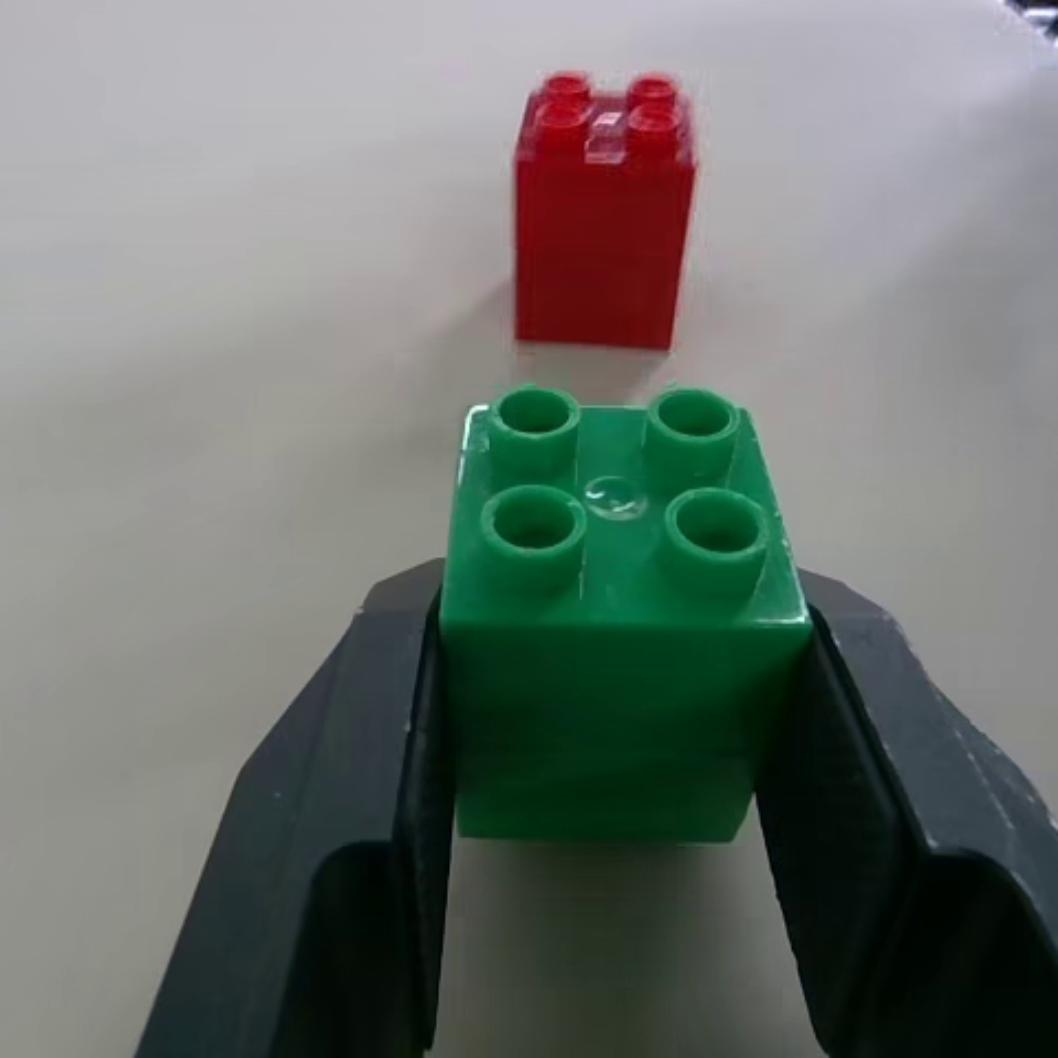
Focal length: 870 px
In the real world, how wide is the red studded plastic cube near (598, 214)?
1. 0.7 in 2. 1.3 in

2. 1.3 in

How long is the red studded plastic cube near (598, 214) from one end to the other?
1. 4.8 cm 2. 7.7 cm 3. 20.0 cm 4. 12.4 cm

1. 4.8 cm

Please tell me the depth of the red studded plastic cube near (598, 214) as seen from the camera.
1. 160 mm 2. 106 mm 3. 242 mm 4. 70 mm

1. 160 mm

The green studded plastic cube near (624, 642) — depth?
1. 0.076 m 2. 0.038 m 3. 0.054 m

1. 0.076 m

